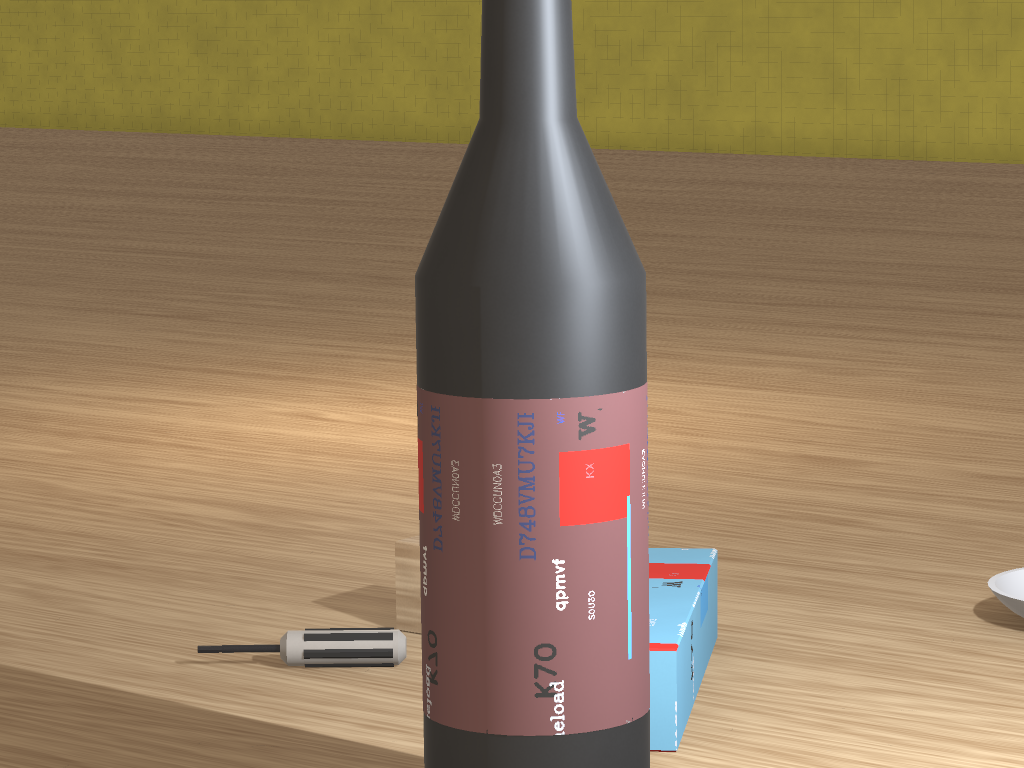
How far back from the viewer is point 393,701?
121.3cm

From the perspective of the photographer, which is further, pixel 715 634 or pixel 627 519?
pixel 715 634

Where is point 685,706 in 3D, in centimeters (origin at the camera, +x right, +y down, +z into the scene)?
(6.5, 12.1, 116.4)

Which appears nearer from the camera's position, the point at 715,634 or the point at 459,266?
the point at 459,266

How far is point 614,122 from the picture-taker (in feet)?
13.710

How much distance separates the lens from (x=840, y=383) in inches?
79.99

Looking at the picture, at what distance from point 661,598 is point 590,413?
0.233 metres

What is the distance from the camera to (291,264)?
2.804 meters

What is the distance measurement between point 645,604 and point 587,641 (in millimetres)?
31

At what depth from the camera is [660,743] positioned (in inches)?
44.57

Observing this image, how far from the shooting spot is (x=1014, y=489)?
1645 mm

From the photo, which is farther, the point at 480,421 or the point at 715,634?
the point at 715,634

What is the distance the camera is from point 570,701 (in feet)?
3.291

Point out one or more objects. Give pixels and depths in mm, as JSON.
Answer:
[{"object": "screwdriver", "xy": [331, 647], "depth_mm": 1264}]

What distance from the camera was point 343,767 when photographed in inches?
44.04

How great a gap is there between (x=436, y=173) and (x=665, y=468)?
2.125 meters

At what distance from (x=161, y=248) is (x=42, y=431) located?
1092mm

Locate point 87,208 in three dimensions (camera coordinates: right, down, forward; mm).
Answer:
(-466, -193, 3405)
